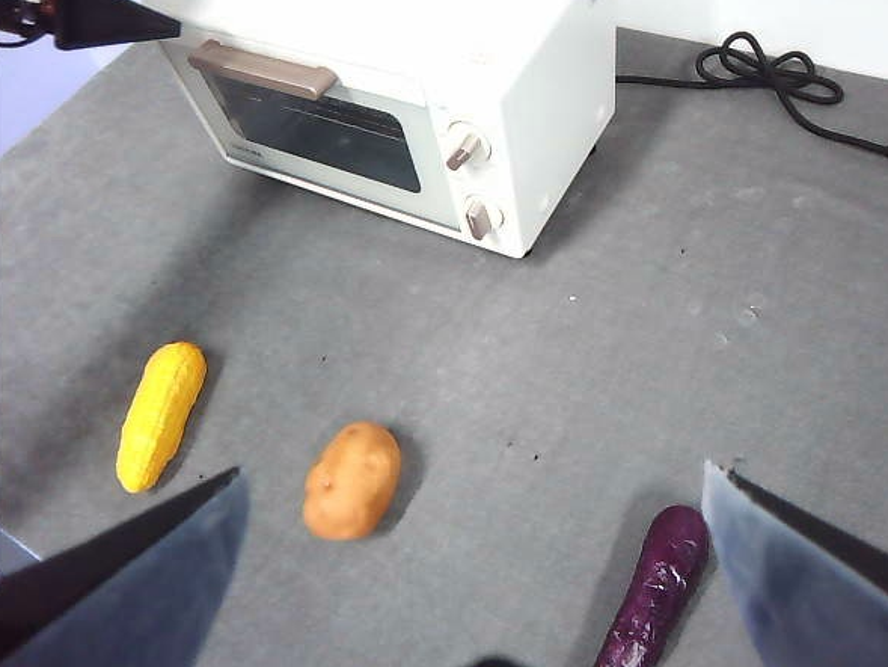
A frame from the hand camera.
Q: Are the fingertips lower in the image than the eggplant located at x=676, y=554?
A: no
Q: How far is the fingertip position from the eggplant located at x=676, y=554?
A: approximately 5 cm
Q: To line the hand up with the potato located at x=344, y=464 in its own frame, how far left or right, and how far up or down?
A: left 10 cm and down 18 cm
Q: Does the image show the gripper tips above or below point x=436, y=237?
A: below
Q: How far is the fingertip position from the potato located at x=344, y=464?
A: approximately 38 cm
